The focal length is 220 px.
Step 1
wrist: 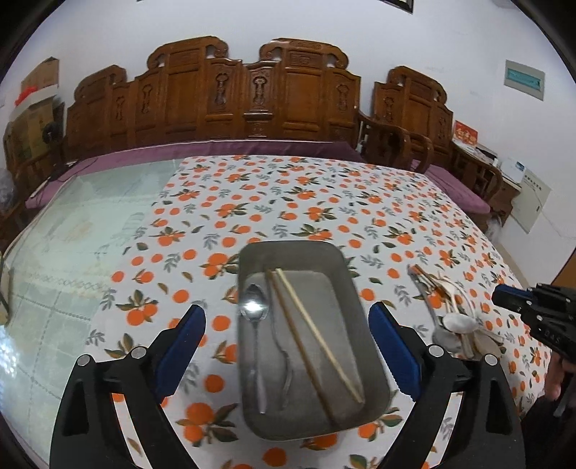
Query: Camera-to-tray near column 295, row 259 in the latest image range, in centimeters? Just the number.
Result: 28.5
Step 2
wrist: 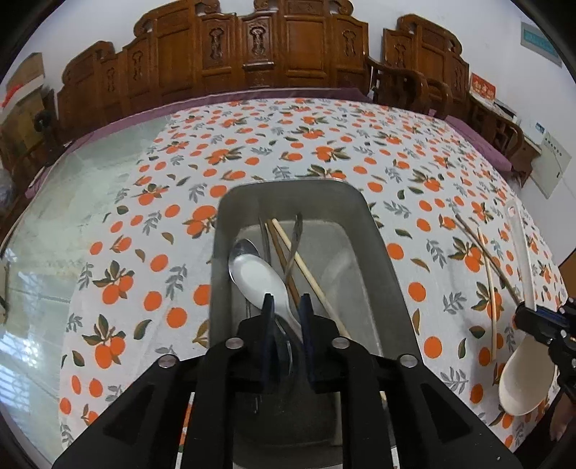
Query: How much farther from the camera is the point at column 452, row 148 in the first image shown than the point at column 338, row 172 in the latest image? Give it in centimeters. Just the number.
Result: 89.7
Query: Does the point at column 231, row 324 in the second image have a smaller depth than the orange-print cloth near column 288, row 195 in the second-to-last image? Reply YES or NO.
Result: YES
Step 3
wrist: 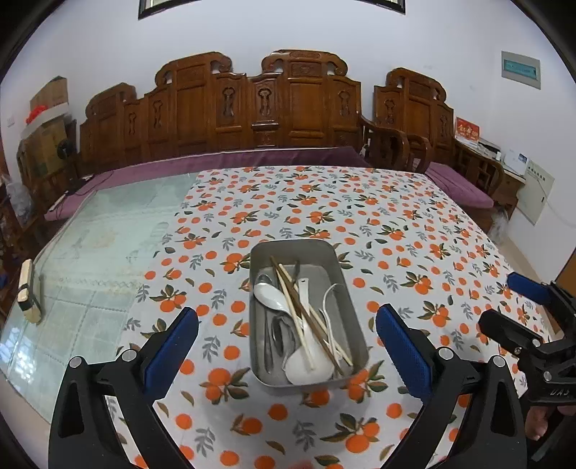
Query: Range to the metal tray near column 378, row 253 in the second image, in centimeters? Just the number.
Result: 16.1
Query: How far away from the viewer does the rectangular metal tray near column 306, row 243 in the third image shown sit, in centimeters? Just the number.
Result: 33.8
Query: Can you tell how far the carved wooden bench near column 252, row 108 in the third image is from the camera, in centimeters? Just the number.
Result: 112.7
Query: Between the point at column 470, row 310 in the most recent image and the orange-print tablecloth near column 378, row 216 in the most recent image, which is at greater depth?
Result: orange-print tablecloth near column 378, row 216 in the most recent image
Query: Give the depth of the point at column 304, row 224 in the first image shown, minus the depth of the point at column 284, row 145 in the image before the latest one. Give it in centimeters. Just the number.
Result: 5.4
